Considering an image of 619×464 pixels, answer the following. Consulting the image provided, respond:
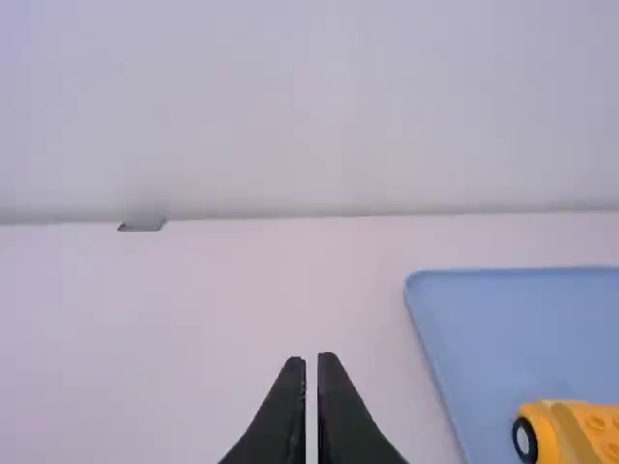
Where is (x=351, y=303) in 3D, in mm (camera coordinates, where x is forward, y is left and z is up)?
(410, -44, -72)

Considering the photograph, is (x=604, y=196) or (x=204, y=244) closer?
(x=204, y=244)

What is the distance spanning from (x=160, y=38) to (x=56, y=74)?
15.2cm

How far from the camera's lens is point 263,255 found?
489 millimetres

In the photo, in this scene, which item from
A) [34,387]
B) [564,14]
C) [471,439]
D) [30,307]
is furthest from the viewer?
[564,14]

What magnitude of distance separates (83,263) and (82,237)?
7.5 centimetres

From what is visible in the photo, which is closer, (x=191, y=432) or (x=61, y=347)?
(x=191, y=432)

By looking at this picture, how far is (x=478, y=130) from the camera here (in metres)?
0.539

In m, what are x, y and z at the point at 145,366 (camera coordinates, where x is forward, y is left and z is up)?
(0.338, 0.148, -0.117)

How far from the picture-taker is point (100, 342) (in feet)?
1.192

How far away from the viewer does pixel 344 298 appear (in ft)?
1.370

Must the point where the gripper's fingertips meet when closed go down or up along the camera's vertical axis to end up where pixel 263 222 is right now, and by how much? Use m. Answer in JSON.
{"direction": "up", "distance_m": 0.055}

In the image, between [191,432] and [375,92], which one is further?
[375,92]

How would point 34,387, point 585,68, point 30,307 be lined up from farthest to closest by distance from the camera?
point 585,68 → point 30,307 → point 34,387

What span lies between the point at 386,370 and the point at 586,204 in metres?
0.485

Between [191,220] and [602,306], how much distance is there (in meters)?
0.529

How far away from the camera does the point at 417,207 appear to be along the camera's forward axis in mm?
596

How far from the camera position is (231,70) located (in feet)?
1.628

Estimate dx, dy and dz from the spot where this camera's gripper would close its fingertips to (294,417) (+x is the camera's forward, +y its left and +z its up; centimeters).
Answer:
(-2.9, 0.3, 0.4)

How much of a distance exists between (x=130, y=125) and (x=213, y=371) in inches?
14.91

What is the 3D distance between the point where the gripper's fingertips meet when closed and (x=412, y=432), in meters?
0.233

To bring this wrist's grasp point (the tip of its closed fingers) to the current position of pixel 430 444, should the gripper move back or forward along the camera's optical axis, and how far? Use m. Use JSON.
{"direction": "forward", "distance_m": 0.181}

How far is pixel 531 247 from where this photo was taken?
49.9cm

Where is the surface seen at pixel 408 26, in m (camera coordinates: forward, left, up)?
(0.472, -0.123, 0.264)

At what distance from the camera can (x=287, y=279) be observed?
0.446m

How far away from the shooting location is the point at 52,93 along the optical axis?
0.509 m

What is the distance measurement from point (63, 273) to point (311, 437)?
37.0cm
